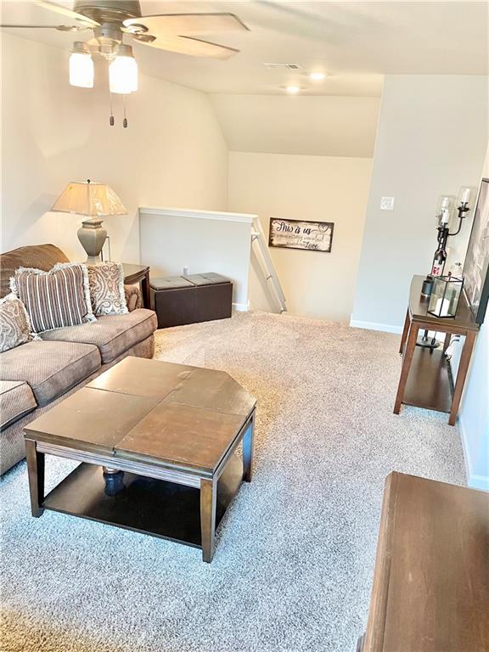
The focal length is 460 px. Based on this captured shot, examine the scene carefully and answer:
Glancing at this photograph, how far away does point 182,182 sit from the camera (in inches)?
217

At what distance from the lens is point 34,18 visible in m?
2.57

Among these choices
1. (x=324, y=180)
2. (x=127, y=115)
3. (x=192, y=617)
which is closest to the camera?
(x=192, y=617)

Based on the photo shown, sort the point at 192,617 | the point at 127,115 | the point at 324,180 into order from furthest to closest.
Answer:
the point at 324,180, the point at 127,115, the point at 192,617

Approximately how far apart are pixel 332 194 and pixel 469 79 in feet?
9.16

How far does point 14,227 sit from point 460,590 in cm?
338

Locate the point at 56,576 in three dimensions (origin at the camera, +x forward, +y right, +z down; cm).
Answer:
(171, -70, 93)

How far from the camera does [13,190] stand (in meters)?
3.21

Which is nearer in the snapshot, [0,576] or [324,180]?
[0,576]

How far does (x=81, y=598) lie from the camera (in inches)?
64.1

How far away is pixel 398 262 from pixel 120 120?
115 inches

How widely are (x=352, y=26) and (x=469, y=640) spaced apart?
2.68m

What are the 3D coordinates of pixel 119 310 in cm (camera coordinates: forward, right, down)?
(340, -93, -12)

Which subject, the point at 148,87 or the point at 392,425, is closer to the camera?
the point at 392,425

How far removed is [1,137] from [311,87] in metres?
3.00

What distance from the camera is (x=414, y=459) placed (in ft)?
8.30

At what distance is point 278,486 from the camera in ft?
7.44

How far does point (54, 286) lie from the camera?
9.80ft

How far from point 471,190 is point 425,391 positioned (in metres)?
1.83

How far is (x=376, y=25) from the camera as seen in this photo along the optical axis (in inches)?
93.8

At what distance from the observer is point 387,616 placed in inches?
33.2

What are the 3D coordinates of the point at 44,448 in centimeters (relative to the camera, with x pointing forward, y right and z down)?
(186, -81, 50)

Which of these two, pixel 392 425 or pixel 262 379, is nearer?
pixel 392 425
